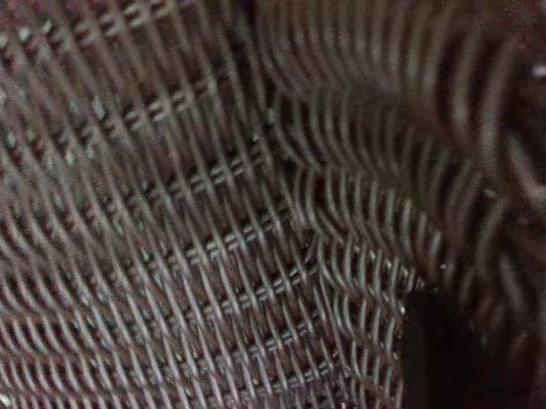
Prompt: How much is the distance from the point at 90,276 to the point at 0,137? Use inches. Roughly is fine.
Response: about 2 in

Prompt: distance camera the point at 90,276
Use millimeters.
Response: about 182 mm

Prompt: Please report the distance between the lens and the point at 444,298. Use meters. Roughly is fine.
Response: about 0.13 m

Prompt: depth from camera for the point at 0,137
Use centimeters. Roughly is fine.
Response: about 16 cm

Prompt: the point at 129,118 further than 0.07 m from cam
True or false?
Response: true

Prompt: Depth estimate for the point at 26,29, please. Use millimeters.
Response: about 143 mm

